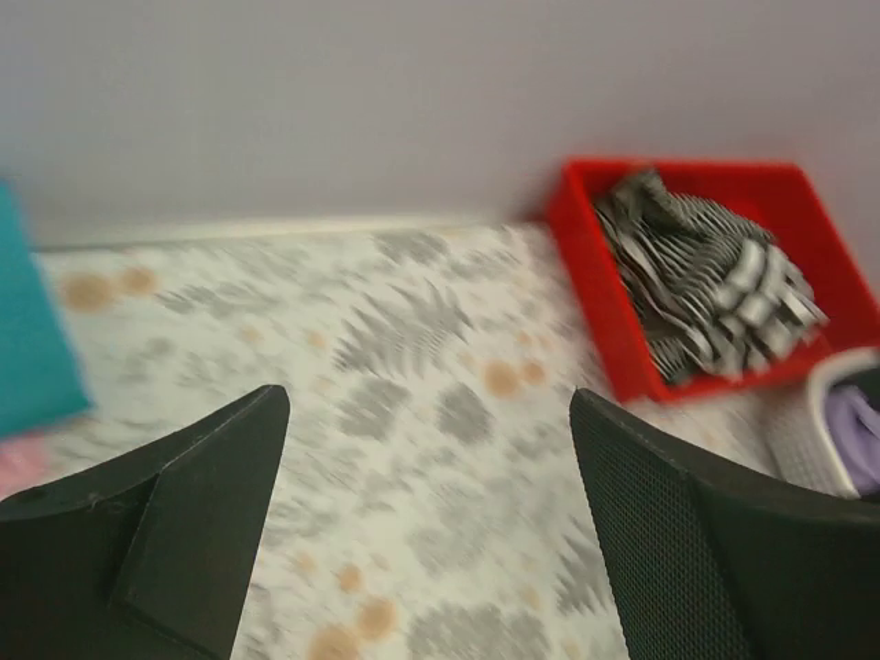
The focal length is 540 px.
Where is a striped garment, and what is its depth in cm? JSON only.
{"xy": [722, 303], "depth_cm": 59.4}
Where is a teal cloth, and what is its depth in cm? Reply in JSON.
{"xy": [41, 385], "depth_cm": 37.9}
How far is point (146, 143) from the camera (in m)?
0.425
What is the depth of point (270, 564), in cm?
41.7
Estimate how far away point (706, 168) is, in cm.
69.4
